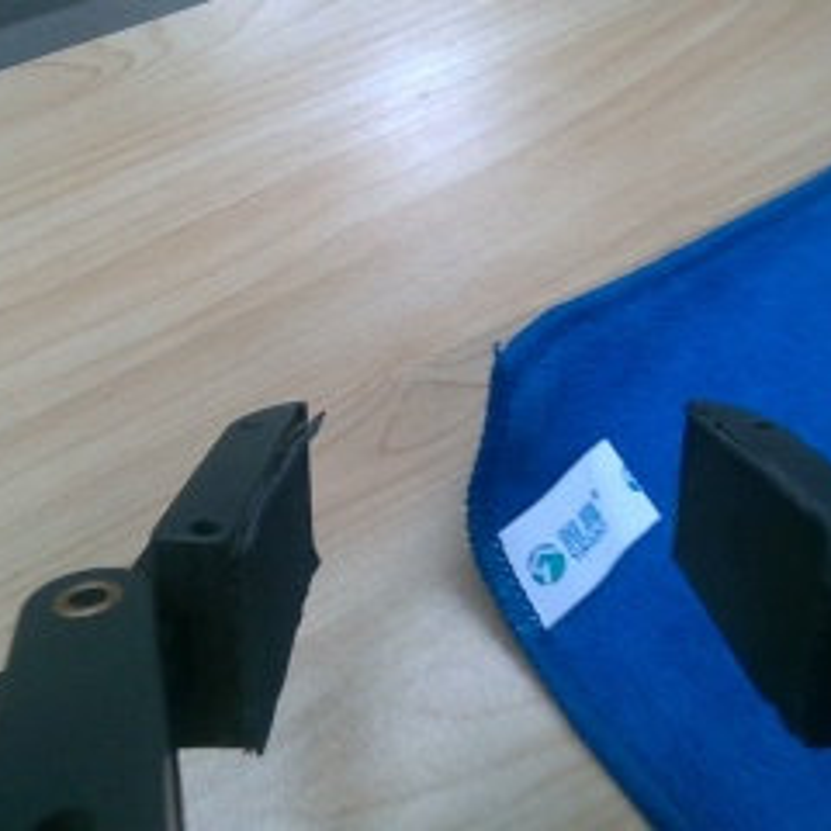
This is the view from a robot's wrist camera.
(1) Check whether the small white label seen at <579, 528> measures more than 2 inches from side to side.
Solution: No
